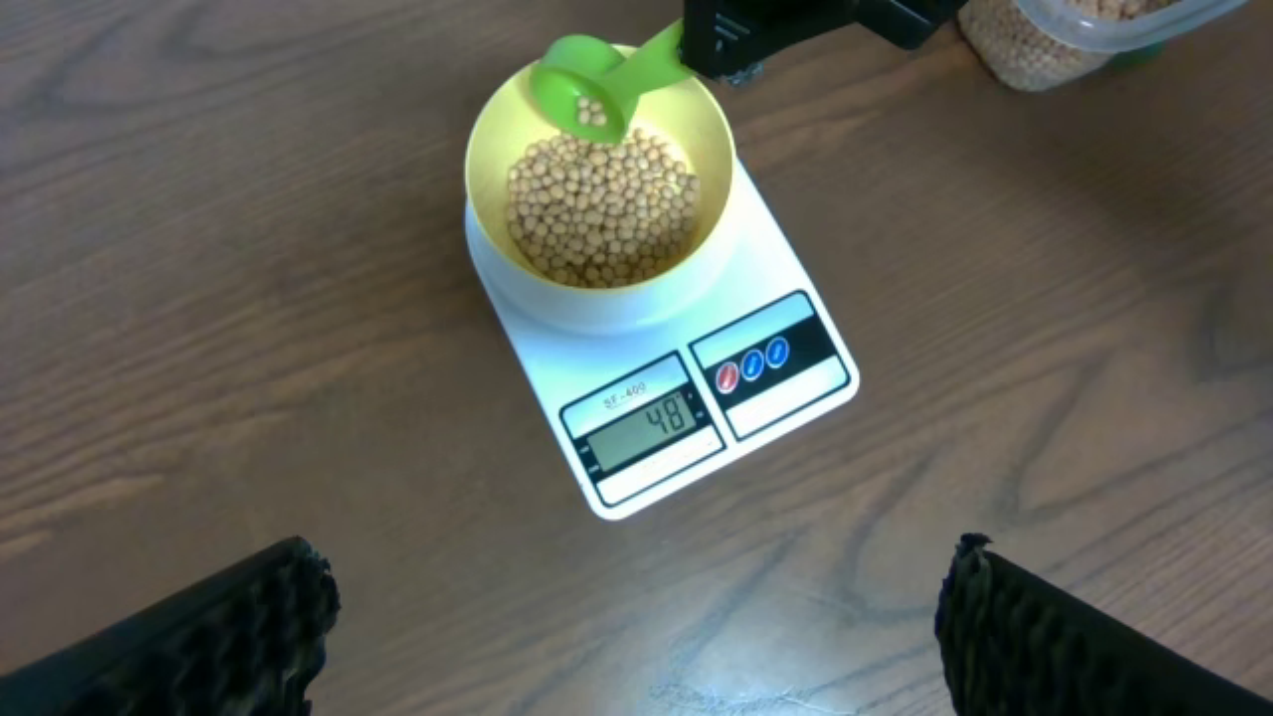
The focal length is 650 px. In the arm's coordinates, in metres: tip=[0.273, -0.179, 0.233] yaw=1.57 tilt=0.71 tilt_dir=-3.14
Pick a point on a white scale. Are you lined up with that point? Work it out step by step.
White scale: at (669, 396)
Where the gripper would land if it went straight down: (641, 545)
Offset right in the image ≈ 0.014 m
Offset up in the image ≈ 0.072 m
Image right, in the arm's axes = (cos(yaw), sin(yaw)) = (cos(1.57), sin(1.57)) = (0.001, 1.000)
Image up, in the arm's axes = (-sin(yaw), cos(yaw)) = (-1.000, 0.001)
Move = offset right × image right + offset up × image up = 0.014 × (0.001, 1.000) + 0.072 × (-1.000, 0.001) = (-0.072, 0.014) m
Target = tip + move = (0.273, -0.179) + (-0.072, 0.014) = (0.201, -0.165) m
Length of the move = √((-0.072)² + 0.014²) = 0.073 m
Lined up (within 0.02 m)? 0.073 ≥ 0.02, so no
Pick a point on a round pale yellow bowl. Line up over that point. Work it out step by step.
Round pale yellow bowl: at (679, 112)
Where the gripper would land if it went straight down: (641, 545)
Offset right in the image ≈ 0.018 m
Offset up in the image ≈ 0.202 m
Image right, in the arm's axes = (cos(yaw), sin(yaw)) = (cos(1.57), sin(1.57)) = (0.001, 1.000)
Image up, in the arm's axes = (-sin(yaw), cos(yaw)) = (-1.000, 0.001)
Move = offset right × image right + offset up × image up = 0.018 × (0.001, 1.000) + 0.202 × (-1.000, 0.001) = (-0.202, 0.018) m
Target = tip + move = (0.273, -0.179) + (-0.202, 0.018) = (0.071, -0.161) m
Length of the move = √((-0.202)² + 0.018²) = 0.203 m
Lined up to begin with (within 0.02 m)? 0.203 ≥ 0.02, so no
